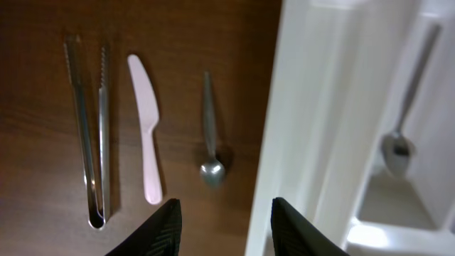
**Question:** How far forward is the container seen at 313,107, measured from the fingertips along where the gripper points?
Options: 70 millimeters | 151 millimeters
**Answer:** 151 millimeters

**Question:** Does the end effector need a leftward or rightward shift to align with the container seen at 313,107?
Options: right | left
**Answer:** right

